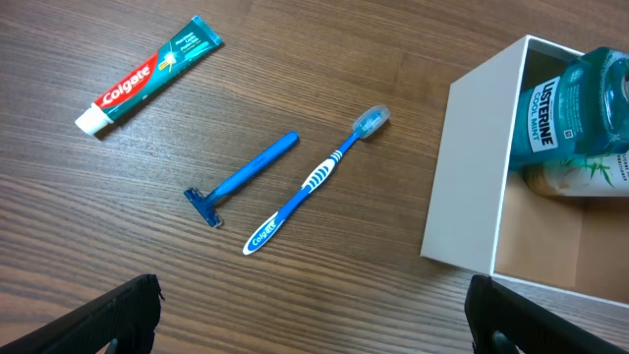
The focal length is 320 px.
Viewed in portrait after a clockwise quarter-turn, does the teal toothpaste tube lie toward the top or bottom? top
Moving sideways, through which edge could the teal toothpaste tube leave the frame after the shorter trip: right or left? left
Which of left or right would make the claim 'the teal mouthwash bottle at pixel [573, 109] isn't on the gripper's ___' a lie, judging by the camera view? right
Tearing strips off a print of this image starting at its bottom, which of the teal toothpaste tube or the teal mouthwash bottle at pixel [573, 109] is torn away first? the teal mouthwash bottle
